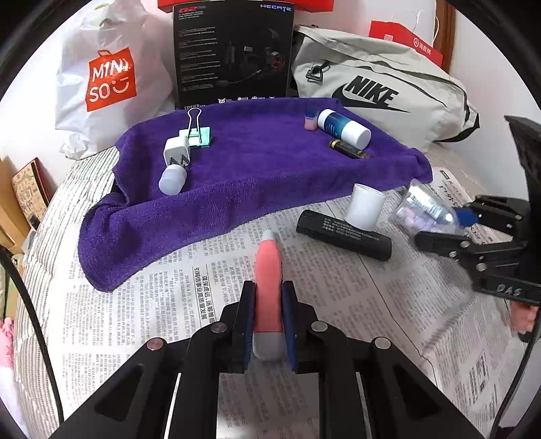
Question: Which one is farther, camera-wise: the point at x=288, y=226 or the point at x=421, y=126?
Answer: The point at x=421, y=126.

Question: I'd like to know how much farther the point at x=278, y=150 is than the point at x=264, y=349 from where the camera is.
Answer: 13.2 centimeters.

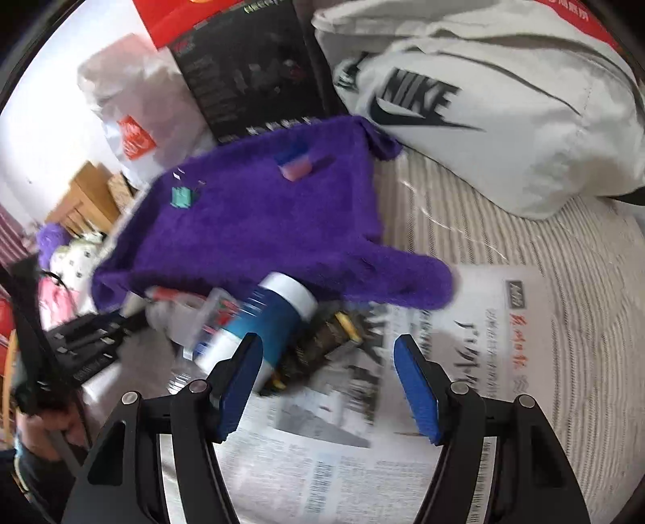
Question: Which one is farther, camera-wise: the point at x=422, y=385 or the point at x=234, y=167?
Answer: The point at x=234, y=167.

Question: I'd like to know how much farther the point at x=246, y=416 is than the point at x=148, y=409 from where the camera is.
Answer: 7.7 centimeters.

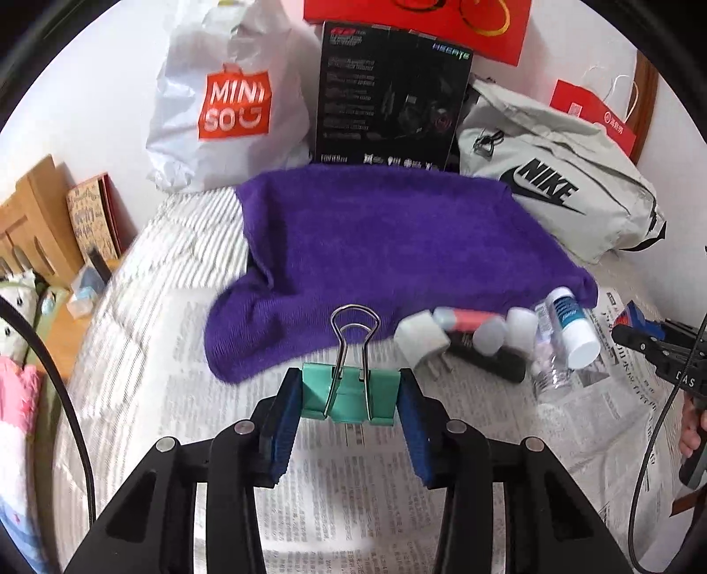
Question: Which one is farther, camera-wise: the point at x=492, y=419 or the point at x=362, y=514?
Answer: The point at x=492, y=419.

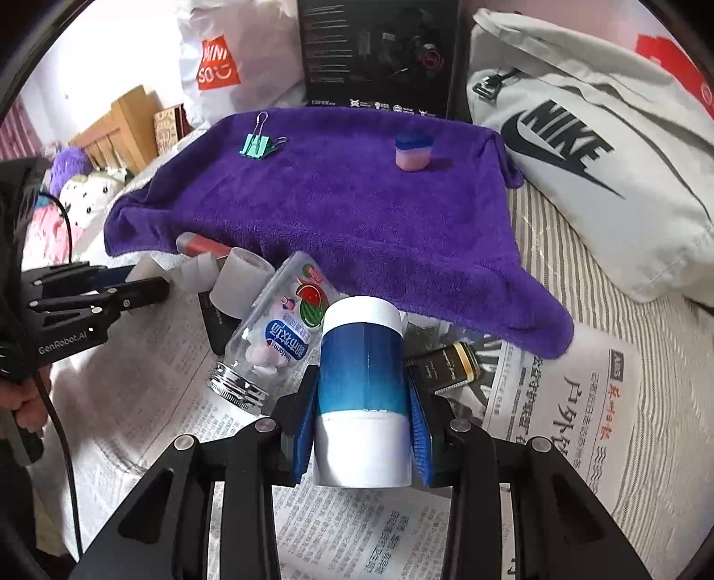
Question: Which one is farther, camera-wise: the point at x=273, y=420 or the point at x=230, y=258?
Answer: The point at x=230, y=258.

